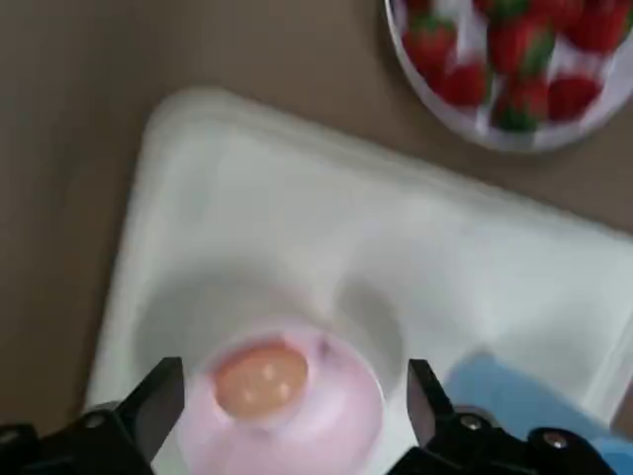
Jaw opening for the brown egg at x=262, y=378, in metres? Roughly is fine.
Probably around 0.06 metres.
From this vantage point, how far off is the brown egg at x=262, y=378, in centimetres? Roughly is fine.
23 centimetres, roughly.
